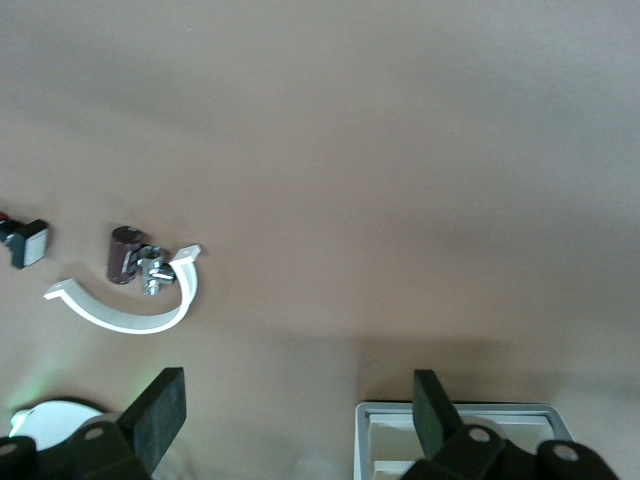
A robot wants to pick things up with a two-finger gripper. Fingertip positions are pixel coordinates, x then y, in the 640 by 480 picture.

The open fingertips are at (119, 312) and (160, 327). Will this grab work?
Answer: No

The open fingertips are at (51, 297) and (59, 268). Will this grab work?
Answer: No

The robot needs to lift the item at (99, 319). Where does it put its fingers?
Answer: [[165, 300], [191, 320]]

